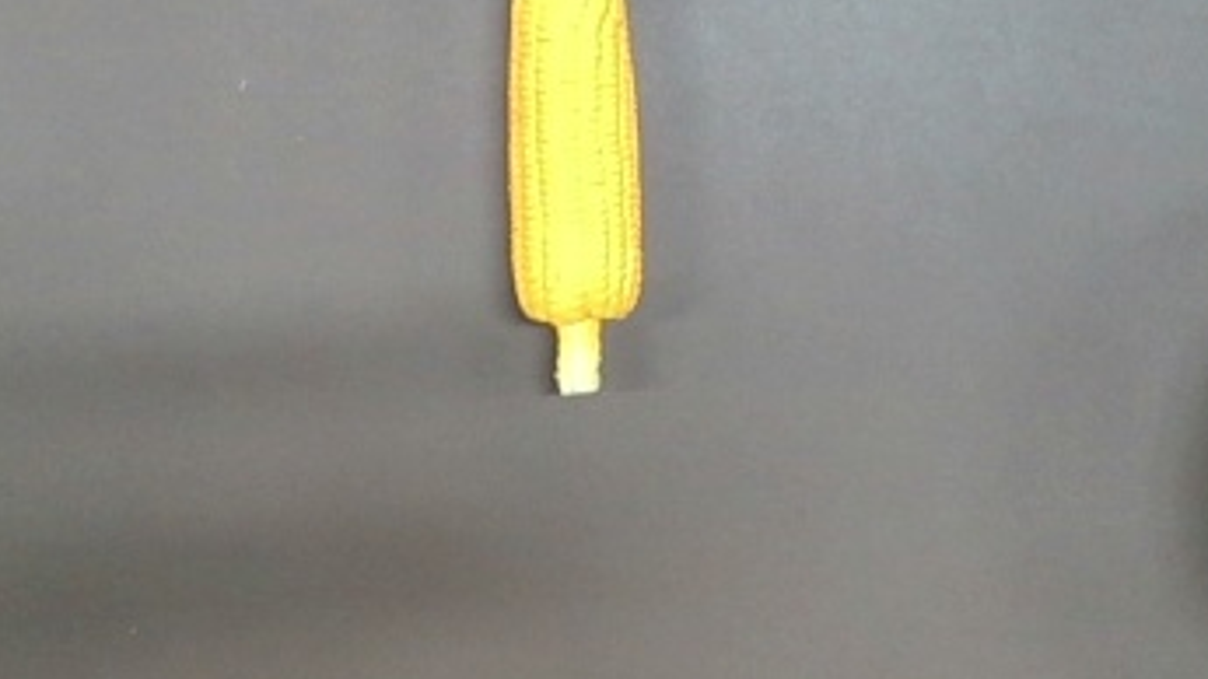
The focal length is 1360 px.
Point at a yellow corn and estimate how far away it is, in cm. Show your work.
Pixel: (575, 134)
Endpoints: (509, 119), (635, 119)
Size in pixels = 635 − 509 = 126 px
Physical size ≈ 4.8 cm
Distance from the camera = focal length × physical size ÷ size in pixels = 1360 × 4.8 ÷ 126 = 51.8 cm
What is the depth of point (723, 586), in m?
0.578
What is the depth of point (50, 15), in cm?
55.0
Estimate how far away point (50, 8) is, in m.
0.550
